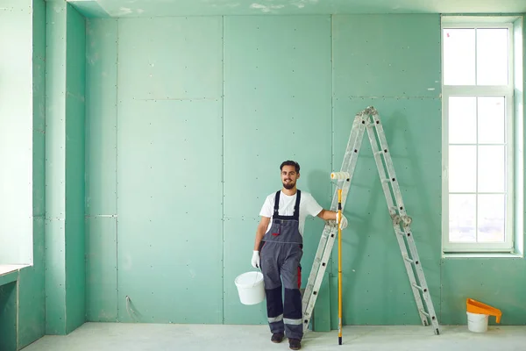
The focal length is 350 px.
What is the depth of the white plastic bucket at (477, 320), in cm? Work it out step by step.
Edges: (467, 321), (488, 321)
Real size ≈ 19.3 cm
Size in pixels = 488 − 467 = 21 px
Depth = focal length × real size / size in pixels = 350 × 19.3 / 21 = 321.7 cm
